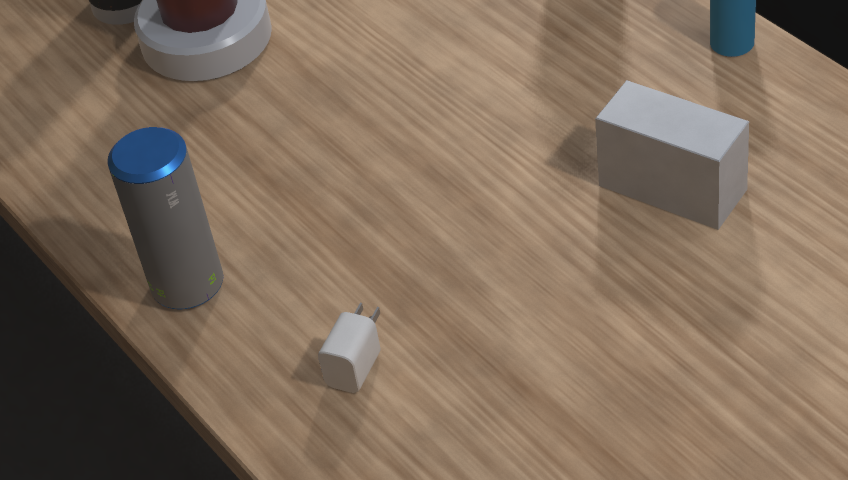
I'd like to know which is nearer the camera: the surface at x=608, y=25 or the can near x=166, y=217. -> can near x=166, y=217
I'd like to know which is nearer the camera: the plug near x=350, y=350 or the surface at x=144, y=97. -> plug near x=350, y=350
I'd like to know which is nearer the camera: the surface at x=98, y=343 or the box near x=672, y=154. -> box near x=672, y=154
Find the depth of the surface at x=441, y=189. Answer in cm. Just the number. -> 129
